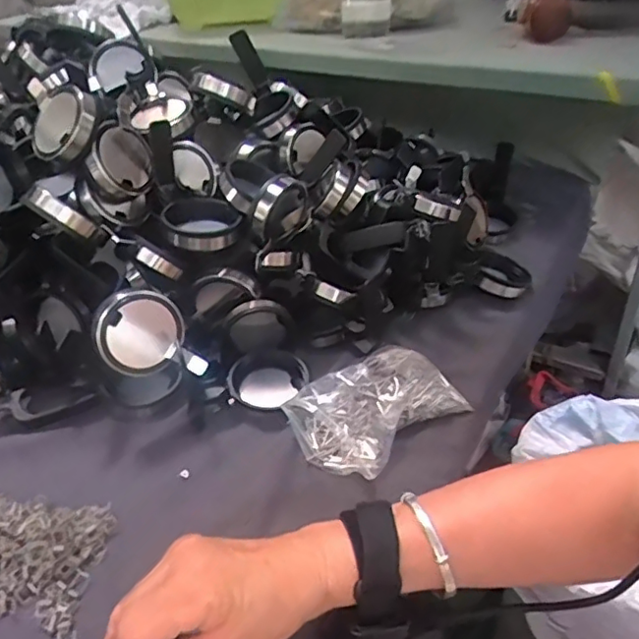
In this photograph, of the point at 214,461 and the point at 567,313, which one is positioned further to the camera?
the point at 567,313

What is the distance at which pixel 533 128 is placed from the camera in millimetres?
785

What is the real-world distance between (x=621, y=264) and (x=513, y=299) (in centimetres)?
46.7

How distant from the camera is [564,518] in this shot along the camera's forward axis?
0.348m

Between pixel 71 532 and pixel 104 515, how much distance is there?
0.025 metres

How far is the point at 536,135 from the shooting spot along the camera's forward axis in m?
0.806

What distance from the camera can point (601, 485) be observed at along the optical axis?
1.147ft

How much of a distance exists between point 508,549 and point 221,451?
0.242 meters

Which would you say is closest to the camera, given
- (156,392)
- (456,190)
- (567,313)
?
(156,392)

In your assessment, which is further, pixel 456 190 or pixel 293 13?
pixel 293 13

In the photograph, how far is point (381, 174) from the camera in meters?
0.689

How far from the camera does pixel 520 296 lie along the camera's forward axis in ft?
2.091

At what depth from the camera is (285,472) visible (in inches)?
18.67

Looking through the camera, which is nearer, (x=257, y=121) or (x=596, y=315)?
(x=257, y=121)

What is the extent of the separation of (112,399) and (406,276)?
0.306 metres

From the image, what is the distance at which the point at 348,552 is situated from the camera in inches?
13.33

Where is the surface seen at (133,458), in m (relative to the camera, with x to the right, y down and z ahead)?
(-0.157, 0.117, 0.503)

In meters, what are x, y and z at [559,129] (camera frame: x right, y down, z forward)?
(0.305, -0.241, 0.756)

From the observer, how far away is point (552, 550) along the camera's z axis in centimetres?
34.5

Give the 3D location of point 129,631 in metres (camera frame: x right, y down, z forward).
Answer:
(-0.093, 0.152, 0.291)

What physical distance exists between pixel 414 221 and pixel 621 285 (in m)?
0.611

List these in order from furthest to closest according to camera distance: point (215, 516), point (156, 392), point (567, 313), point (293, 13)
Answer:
1. point (567, 313)
2. point (293, 13)
3. point (156, 392)
4. point (215, 516)

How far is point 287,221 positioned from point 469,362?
22.2 cm
